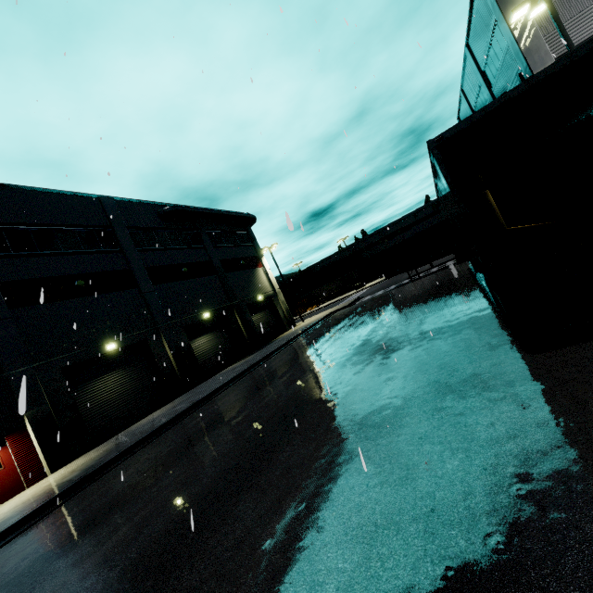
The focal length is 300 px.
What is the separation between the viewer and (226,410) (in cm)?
1102

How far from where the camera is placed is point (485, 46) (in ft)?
66.9

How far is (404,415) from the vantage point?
196 inches

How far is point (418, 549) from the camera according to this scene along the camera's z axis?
2.65 metres

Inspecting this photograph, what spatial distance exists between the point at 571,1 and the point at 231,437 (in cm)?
2510

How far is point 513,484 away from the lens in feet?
9.35

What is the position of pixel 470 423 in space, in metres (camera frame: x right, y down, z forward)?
(2.34, 1.72, 4.00)

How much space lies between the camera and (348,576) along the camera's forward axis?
8.86 ft

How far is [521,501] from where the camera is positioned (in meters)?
2.65

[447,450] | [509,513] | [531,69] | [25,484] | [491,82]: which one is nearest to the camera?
[509,513]

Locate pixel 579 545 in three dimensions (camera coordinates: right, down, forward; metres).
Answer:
(2.05, 1.80, 2.14)

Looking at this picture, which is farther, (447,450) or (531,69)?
(531,69)

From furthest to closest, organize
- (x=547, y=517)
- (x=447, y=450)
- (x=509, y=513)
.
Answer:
(x=447, y=450) > (x=509, y=513) > (x=547, y=517)

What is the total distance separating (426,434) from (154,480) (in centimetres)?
679

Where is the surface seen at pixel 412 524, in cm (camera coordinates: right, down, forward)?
(114, 225, 292)

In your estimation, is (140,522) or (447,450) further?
(140,522)

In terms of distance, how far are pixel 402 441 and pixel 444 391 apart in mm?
1408

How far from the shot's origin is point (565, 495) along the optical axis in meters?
2.53

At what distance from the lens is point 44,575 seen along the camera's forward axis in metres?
5.24

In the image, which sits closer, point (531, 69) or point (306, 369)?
point (306, 369)

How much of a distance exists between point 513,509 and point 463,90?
127ft

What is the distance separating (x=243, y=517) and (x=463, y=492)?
302 centimetres

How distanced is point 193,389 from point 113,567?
16.2 metres
